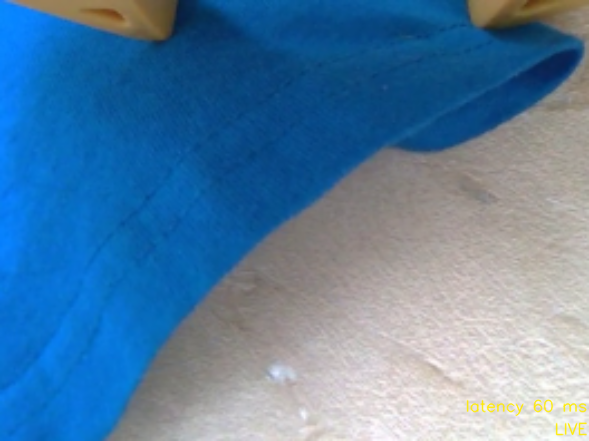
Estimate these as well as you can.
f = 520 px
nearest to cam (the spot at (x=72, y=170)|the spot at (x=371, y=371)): the spot at (x=371, y=371)
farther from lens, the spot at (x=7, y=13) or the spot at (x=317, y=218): the spot at (x=7, y=13)
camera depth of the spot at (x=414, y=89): 83mm
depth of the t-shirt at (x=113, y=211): 95mm
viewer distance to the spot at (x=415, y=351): 78mm
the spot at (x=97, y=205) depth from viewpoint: 97mm
